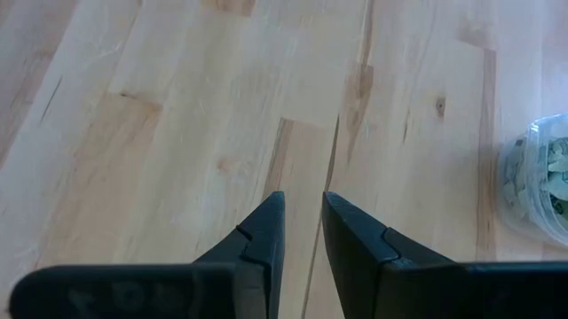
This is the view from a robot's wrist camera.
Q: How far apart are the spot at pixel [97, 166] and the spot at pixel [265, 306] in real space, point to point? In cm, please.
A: 18.9 cm
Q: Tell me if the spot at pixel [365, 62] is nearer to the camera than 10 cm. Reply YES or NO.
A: NO
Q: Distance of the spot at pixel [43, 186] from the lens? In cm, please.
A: 19.4 cm
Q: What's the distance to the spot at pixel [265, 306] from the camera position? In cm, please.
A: 6.2 cm
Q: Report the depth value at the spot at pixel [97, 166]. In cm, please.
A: 20.1 cm
